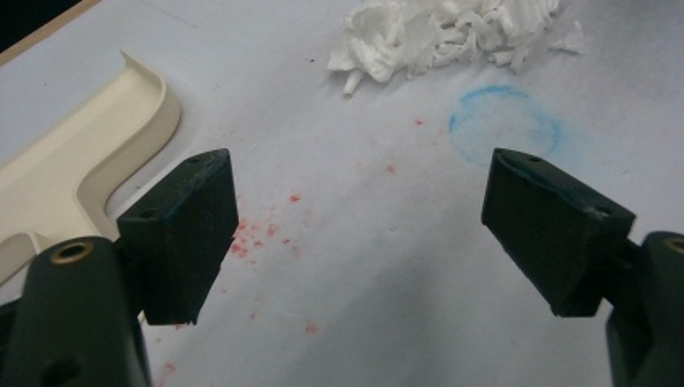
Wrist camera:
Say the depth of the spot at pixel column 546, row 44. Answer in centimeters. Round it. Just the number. 17
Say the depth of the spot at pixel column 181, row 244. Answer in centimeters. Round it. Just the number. 8
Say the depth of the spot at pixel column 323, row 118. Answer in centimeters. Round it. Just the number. 18
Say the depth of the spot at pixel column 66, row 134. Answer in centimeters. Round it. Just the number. 23
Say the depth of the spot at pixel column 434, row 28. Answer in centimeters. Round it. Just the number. 20
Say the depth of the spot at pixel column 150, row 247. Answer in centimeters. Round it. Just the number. 7
